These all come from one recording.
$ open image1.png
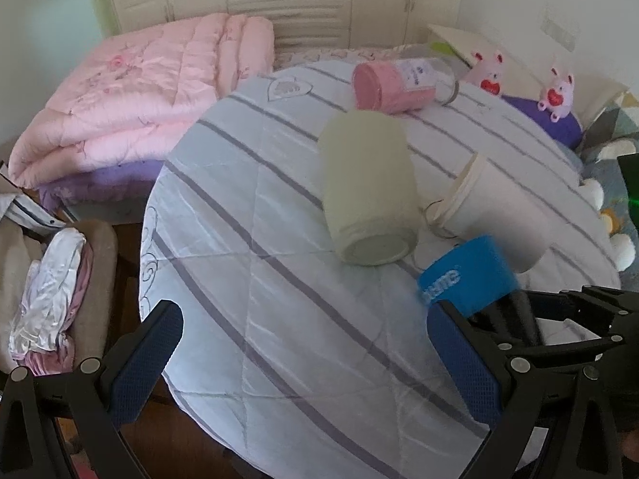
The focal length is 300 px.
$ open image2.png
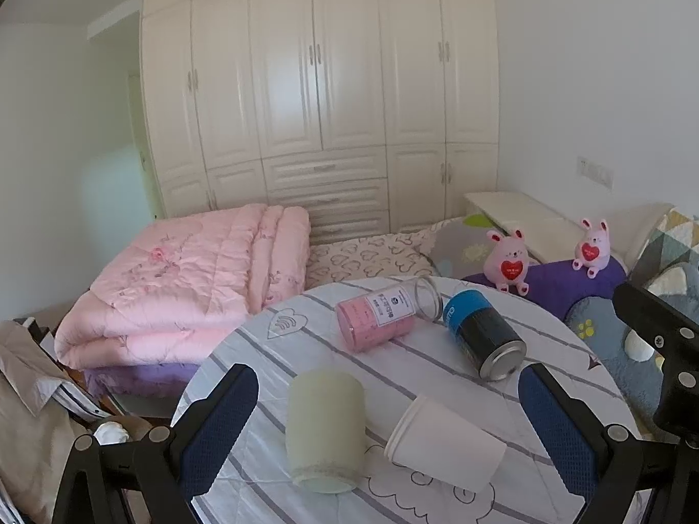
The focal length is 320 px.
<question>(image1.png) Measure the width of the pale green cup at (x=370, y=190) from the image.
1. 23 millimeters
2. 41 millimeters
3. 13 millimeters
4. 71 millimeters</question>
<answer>4. 71 millimeters</answer>
